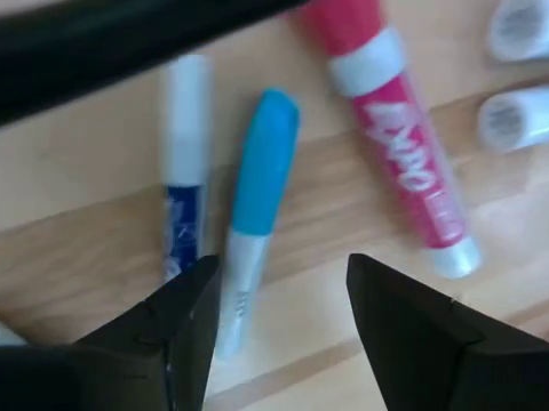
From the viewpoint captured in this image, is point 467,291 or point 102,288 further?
point 467,291

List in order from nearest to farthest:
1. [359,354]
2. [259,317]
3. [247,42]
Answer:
1. [247,42]
2. [259,317]
3. [359,354]

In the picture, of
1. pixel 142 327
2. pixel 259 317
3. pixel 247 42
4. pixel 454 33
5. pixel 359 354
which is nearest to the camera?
pixel 142 327

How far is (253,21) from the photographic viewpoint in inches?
3.46

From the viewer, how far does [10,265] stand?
9.1 cm

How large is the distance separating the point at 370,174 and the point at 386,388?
63 mm

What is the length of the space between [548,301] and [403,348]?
17.4 centimetres

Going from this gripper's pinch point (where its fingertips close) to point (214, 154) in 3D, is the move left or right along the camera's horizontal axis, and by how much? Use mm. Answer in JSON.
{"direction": "left", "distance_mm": 20}

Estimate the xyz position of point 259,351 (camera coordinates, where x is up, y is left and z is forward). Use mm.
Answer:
(-55, 6, 138)

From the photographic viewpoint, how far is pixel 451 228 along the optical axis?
12.1 cm

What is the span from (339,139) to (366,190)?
22 mm

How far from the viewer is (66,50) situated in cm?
7.5

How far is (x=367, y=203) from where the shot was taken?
0.414 feet

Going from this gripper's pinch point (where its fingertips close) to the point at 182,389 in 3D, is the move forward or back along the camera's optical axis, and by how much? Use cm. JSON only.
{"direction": "back", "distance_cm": 4.3}

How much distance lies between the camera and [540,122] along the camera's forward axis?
114mm

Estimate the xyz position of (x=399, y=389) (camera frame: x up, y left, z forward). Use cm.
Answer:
(-3.9, -2.7, 7.9)

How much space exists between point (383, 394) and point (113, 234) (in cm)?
7.9

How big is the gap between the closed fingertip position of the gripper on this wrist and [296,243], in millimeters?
15

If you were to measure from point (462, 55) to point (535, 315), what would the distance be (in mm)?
162

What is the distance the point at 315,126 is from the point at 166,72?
0.141 feet

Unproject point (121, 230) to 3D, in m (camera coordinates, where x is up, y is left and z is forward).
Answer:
(-0.007, 0.041, 0.098)

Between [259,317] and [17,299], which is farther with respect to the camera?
[259,317]

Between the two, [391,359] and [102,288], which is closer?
[391,359]

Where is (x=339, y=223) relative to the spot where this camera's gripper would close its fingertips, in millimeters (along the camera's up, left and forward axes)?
(14, -17, 15)

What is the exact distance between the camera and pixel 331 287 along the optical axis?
0.450ft

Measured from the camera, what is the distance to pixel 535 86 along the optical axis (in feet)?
0.390

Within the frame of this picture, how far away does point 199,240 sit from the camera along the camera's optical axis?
10.1cm
